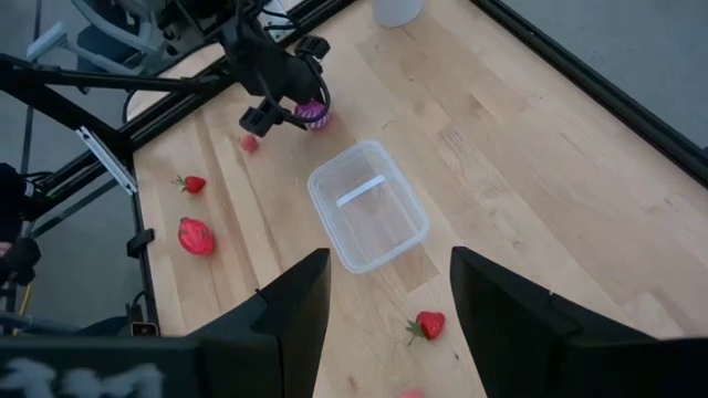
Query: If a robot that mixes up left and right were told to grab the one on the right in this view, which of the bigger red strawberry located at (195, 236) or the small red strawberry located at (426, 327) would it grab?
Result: the bigger red strawberry
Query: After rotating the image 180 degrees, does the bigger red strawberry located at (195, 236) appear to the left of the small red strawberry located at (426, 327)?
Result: no
